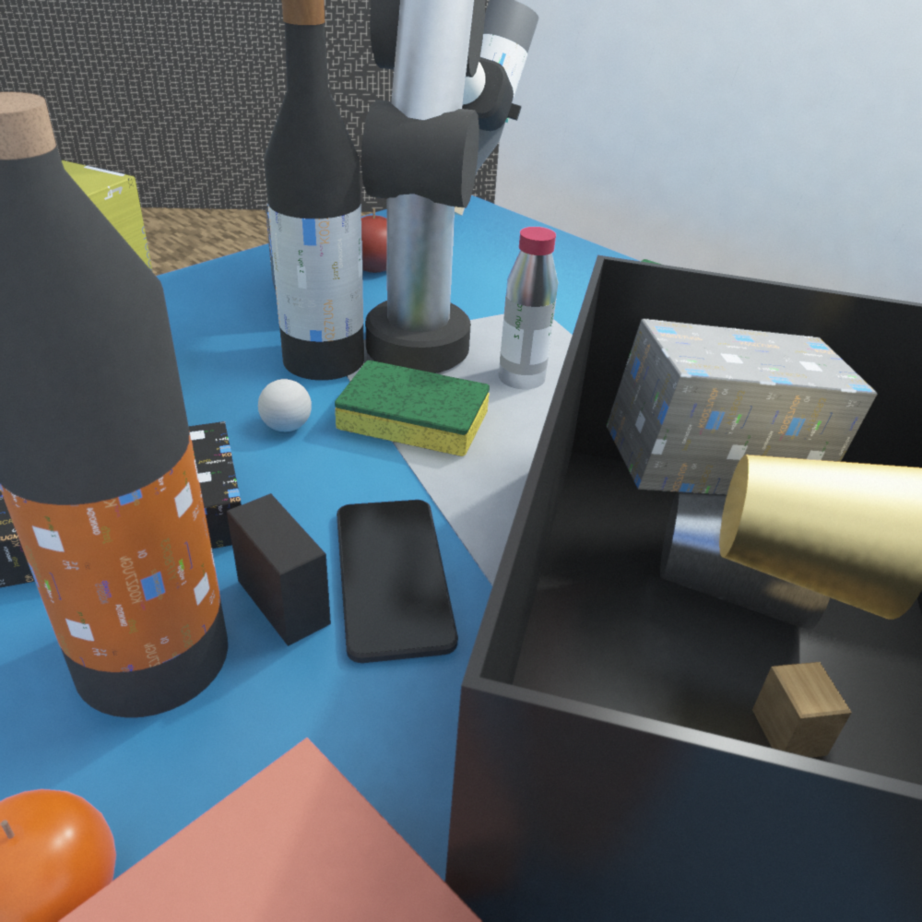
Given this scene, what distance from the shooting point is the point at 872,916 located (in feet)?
0.944

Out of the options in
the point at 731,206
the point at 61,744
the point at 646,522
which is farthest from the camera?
the point at 731,206

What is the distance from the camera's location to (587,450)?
2.157 ft

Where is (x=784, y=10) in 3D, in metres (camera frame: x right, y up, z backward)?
(0.342, 0.477, -0.858)

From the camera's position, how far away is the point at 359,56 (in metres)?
2.870

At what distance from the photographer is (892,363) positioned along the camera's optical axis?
55.3 centimetres

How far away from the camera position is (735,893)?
0.301 m

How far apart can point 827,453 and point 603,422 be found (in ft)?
0.615

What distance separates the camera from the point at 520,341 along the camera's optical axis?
2.336 feet

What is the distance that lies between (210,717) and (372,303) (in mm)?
519

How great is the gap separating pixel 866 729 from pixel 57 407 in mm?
452

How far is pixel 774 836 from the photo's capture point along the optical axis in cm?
27.5

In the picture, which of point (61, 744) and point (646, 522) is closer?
point (61, 744)

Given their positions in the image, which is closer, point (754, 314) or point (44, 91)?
point (754, 314)

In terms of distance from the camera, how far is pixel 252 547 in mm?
481

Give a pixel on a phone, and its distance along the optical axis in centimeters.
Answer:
(393, 583), 53.1 centimeters

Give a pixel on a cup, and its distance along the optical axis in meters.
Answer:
(829, 528), 0.406 meters

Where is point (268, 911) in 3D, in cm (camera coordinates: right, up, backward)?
(-7.7, -18.0, -32.4)

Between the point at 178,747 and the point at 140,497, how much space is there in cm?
15.3
